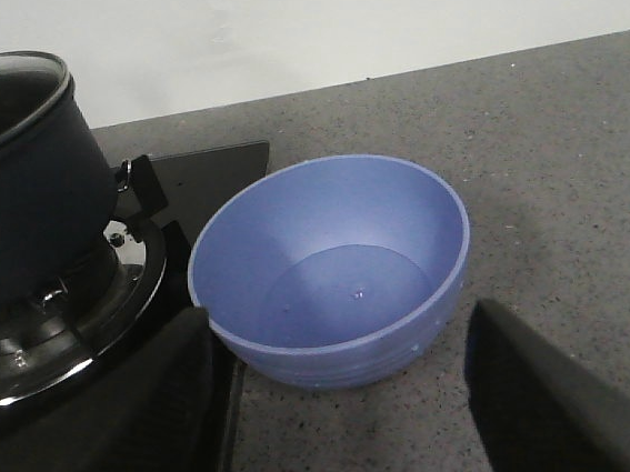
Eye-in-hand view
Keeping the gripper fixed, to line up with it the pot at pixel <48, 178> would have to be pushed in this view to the right.
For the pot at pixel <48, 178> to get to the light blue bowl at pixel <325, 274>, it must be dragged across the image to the right.
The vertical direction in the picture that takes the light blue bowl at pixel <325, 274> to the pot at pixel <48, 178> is up.
